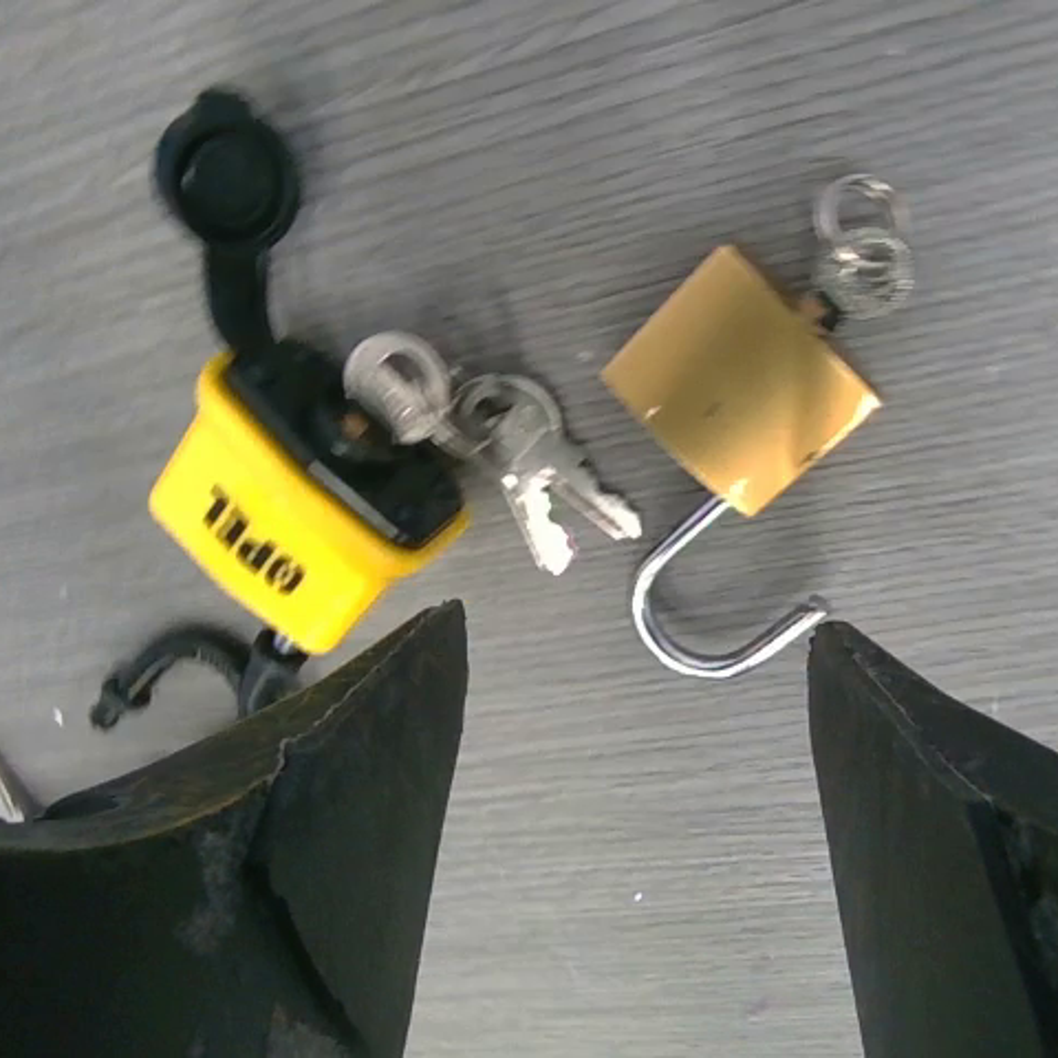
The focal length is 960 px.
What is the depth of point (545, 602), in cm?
19.3
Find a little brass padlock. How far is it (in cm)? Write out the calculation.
Position in the image: (728, 375)
Edge pixels: (605, 381), (840, 441)
Span in pixels = √((840 - 605)² + (441 - 381)²) = 243 px
Real span ≈ 4.0 cm
Distance from the camera = focal length × real span / span in pixels = 960 × 4.0 / 243 = 15.8 cm
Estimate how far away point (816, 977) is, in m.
0.223
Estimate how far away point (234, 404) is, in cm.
15.6
